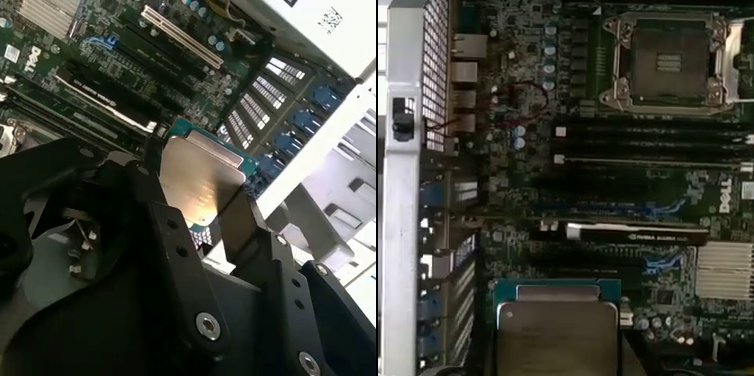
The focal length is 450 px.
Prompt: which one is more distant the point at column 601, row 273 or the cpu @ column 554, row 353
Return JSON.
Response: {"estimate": "point at column 601, row 273"}

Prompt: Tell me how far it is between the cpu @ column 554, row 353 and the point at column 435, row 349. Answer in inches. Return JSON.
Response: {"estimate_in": 4.5}

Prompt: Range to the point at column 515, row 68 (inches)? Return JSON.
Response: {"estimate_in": 13.7}

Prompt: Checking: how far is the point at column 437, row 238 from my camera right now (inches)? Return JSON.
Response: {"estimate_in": 9.4}

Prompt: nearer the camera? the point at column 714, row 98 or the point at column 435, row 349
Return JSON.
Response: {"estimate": "point at column 435, row 349"}

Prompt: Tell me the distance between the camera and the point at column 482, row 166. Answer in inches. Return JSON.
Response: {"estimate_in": 13.8}

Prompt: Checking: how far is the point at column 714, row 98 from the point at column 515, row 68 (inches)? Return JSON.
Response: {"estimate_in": 6.1}

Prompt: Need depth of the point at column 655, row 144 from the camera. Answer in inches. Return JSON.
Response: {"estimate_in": 14.0}

